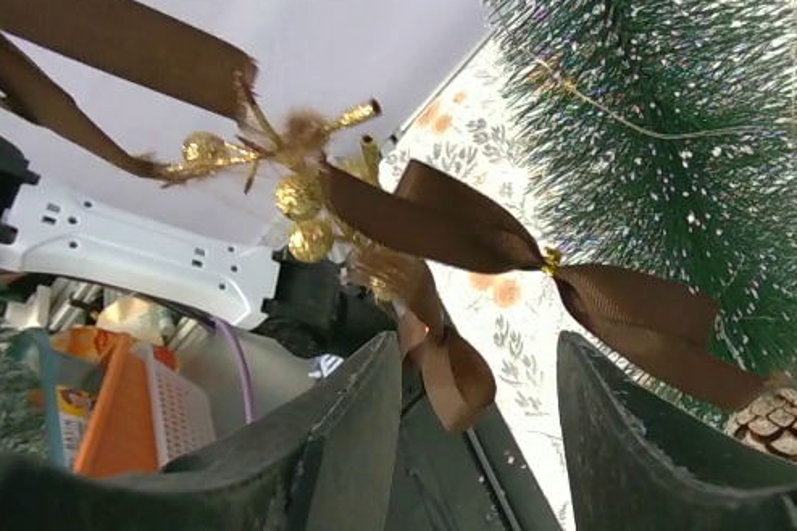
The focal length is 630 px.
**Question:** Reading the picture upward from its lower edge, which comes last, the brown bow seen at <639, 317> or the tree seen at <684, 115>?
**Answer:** the tree

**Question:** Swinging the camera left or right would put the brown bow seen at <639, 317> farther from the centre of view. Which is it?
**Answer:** left

